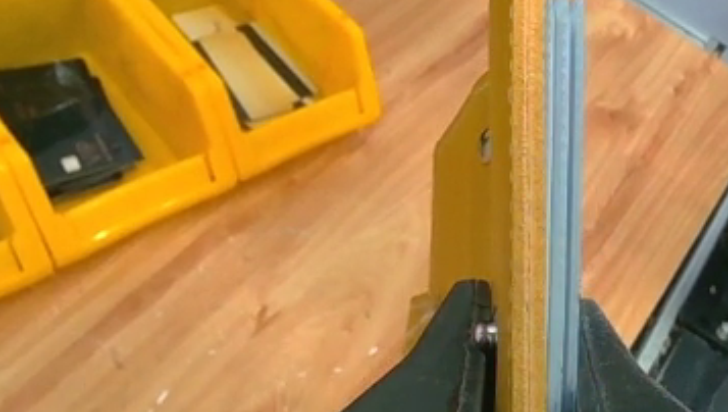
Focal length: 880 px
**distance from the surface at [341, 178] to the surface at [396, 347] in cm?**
Approximately 13.9 centimetres

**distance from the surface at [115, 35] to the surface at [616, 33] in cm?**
Approximately 44.6 centimetres

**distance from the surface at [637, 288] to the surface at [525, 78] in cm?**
Approximately 55.9 centimetres

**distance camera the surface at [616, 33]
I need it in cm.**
Approximately 81.2 centimetres

